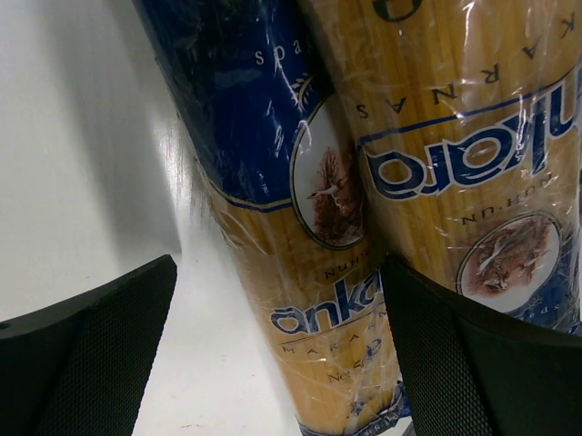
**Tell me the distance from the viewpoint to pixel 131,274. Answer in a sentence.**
It's roughly 11.8 cm from the lens.

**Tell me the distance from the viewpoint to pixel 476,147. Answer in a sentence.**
It's roughly 9.2 cm from the lens.

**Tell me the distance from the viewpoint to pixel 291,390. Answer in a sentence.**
It's roughly 18.5 cm from the lens.

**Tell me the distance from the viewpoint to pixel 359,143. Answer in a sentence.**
It's roughly 10.0 cm from the lens.

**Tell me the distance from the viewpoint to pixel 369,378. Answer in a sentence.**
It's roughly 18.1 cm from the lens.

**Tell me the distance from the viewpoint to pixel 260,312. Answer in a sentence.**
It's roughly 15.0 cm from the lens.

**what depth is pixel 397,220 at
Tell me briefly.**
Roughly 11.1 cm from the viewpoint.

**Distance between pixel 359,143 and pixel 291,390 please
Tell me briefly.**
14.0 cm

